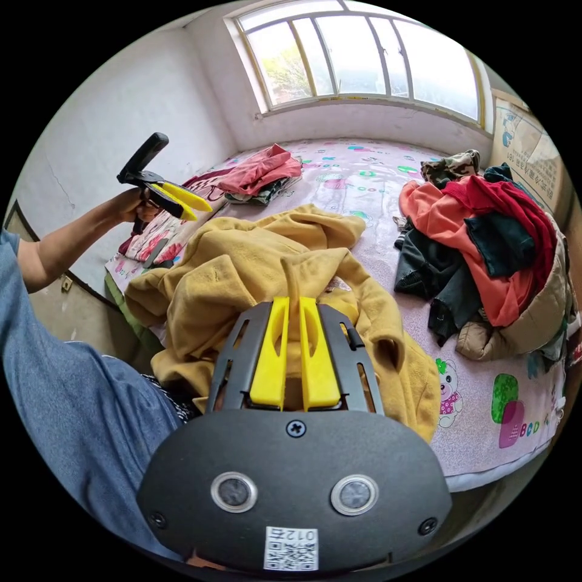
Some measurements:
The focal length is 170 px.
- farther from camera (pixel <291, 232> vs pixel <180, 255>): pixel <180, 255>
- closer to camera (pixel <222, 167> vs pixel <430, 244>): pixel <430, 244>
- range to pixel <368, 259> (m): 0.447
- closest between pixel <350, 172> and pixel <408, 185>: pixel <408, 185>
